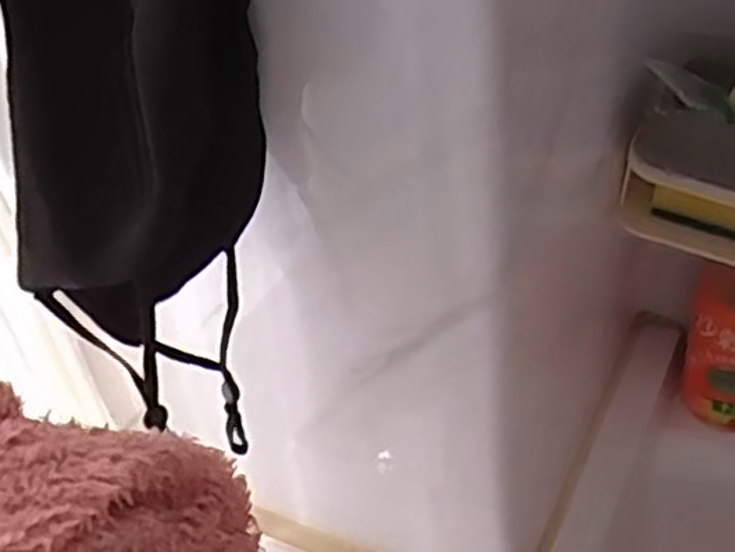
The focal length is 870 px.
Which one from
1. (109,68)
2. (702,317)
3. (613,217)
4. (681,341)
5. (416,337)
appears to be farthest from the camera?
(681,341)

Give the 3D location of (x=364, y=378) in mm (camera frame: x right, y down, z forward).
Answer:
(-1, 44, 373)

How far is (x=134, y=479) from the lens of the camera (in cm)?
18.9

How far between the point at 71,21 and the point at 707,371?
0.392 meters

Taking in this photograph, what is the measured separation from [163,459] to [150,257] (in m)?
0.085

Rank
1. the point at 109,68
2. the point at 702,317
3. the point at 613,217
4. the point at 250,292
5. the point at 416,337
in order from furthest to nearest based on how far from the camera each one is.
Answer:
1. the point at 702,317
2. the point at 613,217
3. the point at 250,292
4. the point at 416,337
5. the point at 109,68

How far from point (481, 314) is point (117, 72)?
146 millimetres

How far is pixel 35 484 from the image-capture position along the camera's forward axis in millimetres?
172

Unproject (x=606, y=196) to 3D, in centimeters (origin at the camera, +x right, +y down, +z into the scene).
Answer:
(12.0, -4.0, 42.7)

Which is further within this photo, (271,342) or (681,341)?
(681,341)

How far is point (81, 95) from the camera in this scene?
0.871 ft

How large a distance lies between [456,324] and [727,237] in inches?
6.89

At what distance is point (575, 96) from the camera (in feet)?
1.312

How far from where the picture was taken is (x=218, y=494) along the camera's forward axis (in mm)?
227

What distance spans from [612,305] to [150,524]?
1.410 feet

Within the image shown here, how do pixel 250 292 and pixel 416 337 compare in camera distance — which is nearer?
pixel 416 337

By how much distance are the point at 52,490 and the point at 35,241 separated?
0.135 meters

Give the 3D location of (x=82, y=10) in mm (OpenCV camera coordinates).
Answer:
(-80, -75, 254)

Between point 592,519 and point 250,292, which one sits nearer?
point 250,292

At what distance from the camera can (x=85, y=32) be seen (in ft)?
0.844

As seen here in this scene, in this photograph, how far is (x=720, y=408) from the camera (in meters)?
0.505

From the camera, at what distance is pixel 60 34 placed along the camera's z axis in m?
0.258

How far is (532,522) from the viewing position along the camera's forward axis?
0.460 meters
